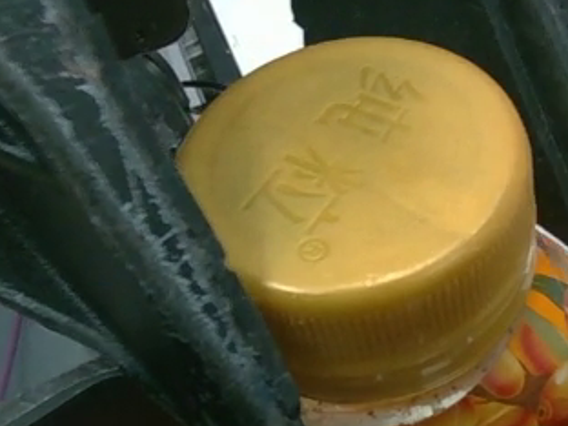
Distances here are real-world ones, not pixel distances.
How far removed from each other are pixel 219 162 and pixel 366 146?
0.015 metres

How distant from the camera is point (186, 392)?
0.077m

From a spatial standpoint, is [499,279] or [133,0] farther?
[133,0]

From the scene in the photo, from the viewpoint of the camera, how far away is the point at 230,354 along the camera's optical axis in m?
0.070

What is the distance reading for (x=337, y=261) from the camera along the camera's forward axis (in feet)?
0.241

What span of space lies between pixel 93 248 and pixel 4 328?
19.72 inches

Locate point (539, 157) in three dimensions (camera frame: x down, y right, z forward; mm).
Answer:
(-7, 34, 100)

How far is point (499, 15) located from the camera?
0.098 meters

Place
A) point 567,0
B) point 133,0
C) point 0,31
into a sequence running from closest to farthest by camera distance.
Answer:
point 0,31 → point 567,0 → point 133,0

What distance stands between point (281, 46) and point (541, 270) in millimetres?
538

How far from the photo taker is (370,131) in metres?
0.082

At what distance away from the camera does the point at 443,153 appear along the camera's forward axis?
78 millimetres

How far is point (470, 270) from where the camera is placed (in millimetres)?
73

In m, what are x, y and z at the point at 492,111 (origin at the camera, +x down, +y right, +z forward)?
(-0.010, 0.022, 0.080)

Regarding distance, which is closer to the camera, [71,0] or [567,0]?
[71,0]

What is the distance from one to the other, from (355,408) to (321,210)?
24 millimetres

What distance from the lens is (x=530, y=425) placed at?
0.095 metres

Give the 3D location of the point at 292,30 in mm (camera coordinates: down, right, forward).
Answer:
(-143, 9, 629)

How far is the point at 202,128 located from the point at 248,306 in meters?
0.024

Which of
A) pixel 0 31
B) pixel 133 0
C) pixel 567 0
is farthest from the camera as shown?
pixel 133 0

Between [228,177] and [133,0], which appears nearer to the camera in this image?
[228,177]

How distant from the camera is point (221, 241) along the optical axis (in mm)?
78
